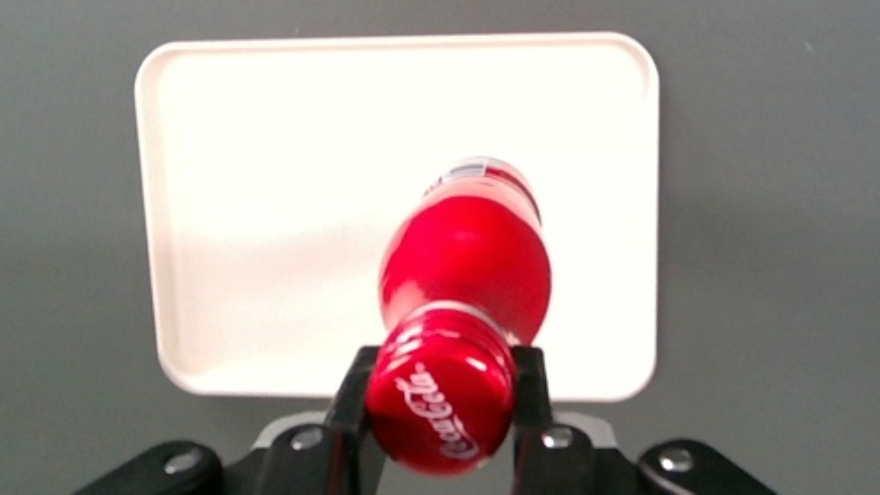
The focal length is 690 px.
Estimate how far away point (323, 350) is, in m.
0.53
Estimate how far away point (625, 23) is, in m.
0.49
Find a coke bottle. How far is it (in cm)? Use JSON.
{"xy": [465, 265], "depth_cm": 15.8}
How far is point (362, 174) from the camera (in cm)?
51.2
